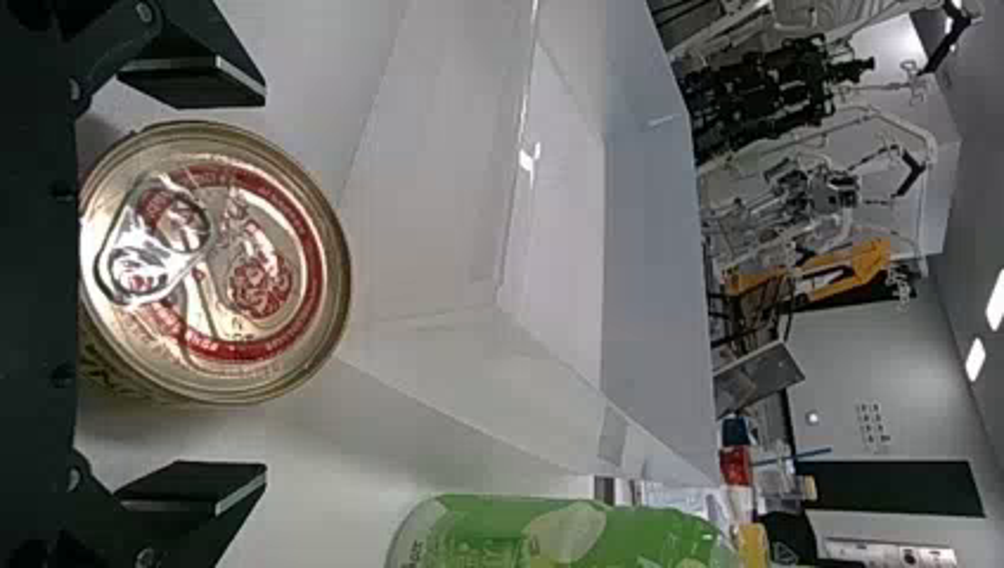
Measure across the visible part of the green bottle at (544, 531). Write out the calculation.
Real size ≈ 12.0 cm
Endpoints: (401, 531), (716, 531)
Size in the image = 716 - 401 = 315 px
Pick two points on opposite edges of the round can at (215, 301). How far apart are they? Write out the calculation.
Real size ≈ 7.6 cm
Endpoints: (215, 124), (215, 405)
Size in the image = 405 - 124 = 281 px
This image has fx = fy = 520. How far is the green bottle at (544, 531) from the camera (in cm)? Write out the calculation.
Distance from the camera = focal length × real size / size in the image = 520 × 12.0 / 315 = 19.8 cm
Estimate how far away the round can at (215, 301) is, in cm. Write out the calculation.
Distance from the camera = focal length × real size / size in the image = 520 × 7.6 / 281 = 14.1 cm
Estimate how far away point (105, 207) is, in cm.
11.6
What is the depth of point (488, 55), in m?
0.20
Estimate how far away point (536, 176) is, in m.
0.38
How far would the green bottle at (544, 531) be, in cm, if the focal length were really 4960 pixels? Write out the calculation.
Distance from the camera = focal length × real size / size in the image = 4960 × 12.0 / 315 = 189.0 cm
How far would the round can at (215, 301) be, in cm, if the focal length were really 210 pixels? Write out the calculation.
Distance from the camera = focal length × real size / size in the image = 210 × 7.6 / 281 = 5.7 cm
